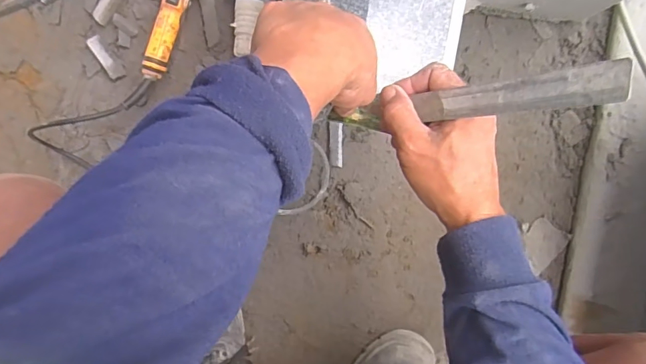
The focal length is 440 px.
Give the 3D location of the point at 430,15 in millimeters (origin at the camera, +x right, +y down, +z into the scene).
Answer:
(105, -162, 430)

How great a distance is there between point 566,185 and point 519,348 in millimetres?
440

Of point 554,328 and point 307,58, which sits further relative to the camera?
point 554,328

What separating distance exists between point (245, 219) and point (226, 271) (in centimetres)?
2.3

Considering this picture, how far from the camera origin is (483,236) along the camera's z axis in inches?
12.55

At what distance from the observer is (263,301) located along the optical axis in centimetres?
65.7

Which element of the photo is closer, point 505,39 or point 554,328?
point 554,328

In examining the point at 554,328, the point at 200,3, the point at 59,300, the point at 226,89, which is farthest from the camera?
the point at 200,3

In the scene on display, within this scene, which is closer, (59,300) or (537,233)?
(59,300)

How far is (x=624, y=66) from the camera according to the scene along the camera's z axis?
242 millimetres

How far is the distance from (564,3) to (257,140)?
539 millimetres

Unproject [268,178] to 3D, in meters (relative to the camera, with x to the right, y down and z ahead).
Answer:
(-0.026, -0.001, 0.213)

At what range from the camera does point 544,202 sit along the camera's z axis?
25.92 inches

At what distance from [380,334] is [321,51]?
507 mm

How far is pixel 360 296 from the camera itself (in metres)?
0.659

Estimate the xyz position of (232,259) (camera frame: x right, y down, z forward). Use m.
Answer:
(-0.039, 0.033, 0.188)

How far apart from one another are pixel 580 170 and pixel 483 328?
444mm

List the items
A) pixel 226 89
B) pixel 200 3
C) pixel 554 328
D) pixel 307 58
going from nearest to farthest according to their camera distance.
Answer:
1. pixel 226 89
2. pixel 307 58
3. pixel 554 328
4. pixel 200 3

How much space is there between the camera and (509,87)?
298 mm

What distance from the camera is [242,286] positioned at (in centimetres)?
20.1

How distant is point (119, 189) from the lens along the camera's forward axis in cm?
16.9

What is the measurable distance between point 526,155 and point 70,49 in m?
0.675

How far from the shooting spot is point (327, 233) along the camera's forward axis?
654 mm
